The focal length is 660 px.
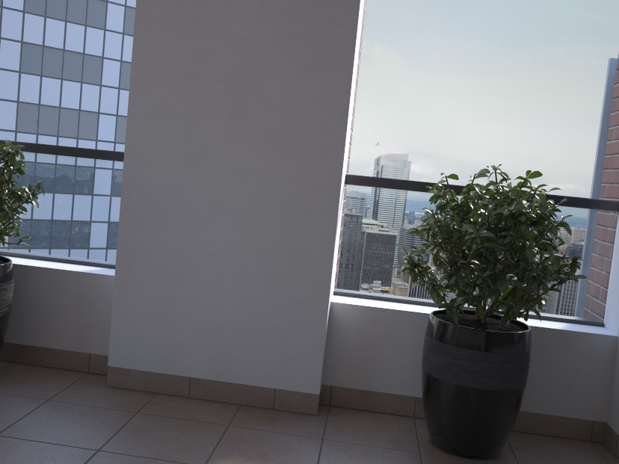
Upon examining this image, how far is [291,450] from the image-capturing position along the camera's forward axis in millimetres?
2622

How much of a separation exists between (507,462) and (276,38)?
2.04m

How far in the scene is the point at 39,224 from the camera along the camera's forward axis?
11.3ft

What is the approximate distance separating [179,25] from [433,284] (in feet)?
5.22

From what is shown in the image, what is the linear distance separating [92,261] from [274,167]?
1.17 m

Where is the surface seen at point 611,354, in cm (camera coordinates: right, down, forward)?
(136, 55, 301)

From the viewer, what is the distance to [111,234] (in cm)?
341

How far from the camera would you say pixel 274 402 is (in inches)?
119

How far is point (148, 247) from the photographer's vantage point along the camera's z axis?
3.04m

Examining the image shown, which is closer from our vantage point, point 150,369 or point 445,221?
point 445,221

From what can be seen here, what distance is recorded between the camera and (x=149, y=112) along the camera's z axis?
2985mm

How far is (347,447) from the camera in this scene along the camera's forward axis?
2708 millimetres

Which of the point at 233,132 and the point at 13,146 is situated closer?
the point at 233,132

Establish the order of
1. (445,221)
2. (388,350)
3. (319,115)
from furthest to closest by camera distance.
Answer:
(388,350), (319,115), (445,221)

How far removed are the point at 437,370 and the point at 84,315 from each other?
1.72m

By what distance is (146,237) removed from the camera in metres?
3.03

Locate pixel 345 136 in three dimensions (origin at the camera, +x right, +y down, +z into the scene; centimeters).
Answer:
(16, -42, 290)

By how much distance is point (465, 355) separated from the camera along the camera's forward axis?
2.62 metres

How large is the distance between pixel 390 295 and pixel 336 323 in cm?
34

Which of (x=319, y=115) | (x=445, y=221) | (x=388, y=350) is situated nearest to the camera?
(x=445, y=221)

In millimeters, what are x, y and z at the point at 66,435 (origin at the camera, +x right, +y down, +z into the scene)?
(-934, 780, 2540)

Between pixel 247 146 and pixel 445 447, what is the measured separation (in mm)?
1532

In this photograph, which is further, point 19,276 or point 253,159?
point 19,276
